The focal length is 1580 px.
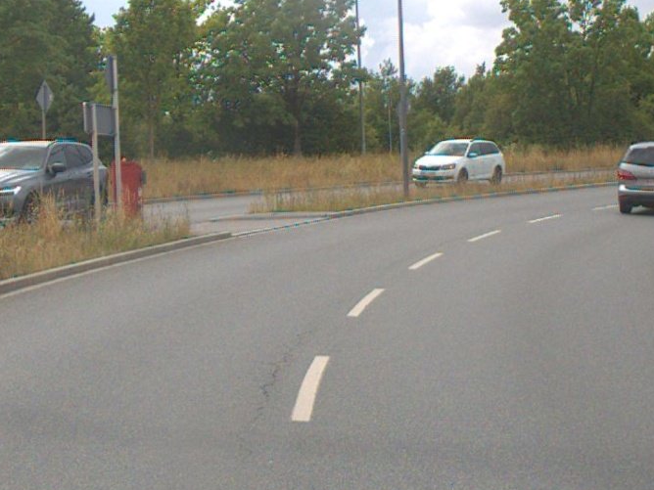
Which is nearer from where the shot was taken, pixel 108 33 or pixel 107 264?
pixel 107 264

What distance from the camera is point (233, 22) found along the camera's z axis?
2688 inches

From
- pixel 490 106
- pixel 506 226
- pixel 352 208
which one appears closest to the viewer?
pixel 506 226

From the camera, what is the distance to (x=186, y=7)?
60.6 meters

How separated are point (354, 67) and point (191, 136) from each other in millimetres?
7937

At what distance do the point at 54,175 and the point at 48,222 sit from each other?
16.0 feet

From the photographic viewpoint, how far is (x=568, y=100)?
2958 inches

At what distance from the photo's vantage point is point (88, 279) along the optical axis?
1819 cm

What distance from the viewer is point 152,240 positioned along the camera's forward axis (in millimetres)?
23042

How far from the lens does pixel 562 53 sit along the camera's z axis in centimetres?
7322

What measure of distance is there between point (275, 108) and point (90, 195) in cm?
4411

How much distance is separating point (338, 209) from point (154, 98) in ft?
90.1

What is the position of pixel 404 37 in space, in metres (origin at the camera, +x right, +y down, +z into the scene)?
(1.99, -5.10, 40.57)

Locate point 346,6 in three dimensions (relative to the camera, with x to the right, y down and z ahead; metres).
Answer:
(0.84, -10.13, 69.87)

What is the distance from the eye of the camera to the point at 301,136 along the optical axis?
2770 inches

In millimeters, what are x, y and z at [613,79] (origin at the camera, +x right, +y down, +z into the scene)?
(13708, -7586, 76074)

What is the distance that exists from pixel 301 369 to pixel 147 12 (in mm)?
50459

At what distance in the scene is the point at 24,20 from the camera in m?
62.5

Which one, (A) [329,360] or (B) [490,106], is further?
(B) [490,106]

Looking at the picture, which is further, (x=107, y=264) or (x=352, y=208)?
(x=352, y=208)

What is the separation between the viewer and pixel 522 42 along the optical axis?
73.4 metres

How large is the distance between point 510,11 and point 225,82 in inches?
601

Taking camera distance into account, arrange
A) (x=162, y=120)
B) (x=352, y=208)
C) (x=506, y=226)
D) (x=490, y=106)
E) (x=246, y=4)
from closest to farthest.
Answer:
1. (x=506, y=226)
2. (x=352, y=208)
3. (x=246, y=4)
4. (x=162, y=120)
5. (x=490, y=106)
